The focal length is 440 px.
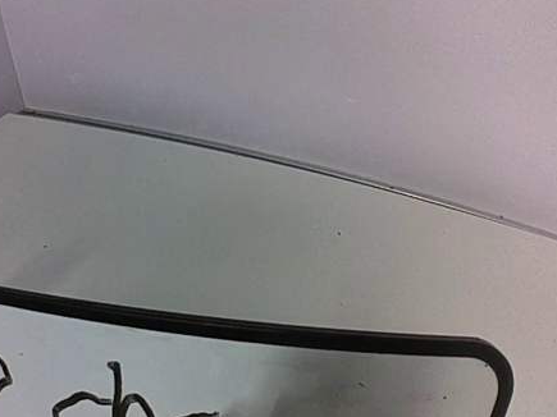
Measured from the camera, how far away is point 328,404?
0.130 m

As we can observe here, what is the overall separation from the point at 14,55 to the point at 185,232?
1.772 feet

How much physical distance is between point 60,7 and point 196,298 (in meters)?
0.521

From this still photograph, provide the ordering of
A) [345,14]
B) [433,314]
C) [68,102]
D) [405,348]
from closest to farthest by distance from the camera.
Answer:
[405,348]
[433,314]
[345,14]
[68,102]

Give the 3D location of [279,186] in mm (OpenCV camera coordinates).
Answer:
(2, -27, 537)

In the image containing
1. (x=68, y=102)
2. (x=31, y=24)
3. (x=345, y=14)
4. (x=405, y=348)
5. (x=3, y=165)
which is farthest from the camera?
(x=68, y=102)

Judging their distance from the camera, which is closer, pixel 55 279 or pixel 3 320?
pixel 3 320

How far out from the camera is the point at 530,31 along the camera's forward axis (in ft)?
1.311

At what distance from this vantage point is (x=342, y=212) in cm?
50.2

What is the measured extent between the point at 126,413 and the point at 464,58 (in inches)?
18.67

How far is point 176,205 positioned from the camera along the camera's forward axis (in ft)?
1.651

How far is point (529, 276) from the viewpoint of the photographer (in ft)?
1.416

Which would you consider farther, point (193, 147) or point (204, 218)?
point (193, 147)

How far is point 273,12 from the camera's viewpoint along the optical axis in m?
0.498

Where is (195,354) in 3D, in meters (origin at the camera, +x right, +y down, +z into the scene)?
(-0.025, 0.046, 0.130)

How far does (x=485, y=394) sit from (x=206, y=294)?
0.304 m

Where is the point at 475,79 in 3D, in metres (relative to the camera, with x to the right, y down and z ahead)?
(0.226, -0.146, 0.457)

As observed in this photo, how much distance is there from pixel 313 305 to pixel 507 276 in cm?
22.0

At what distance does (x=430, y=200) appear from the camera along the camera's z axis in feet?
1.798

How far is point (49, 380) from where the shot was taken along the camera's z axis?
0.135 m

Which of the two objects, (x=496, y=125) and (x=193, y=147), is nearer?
(x=496, y=125)

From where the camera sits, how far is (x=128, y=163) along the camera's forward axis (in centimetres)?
57.3

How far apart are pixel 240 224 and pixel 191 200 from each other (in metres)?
0.073
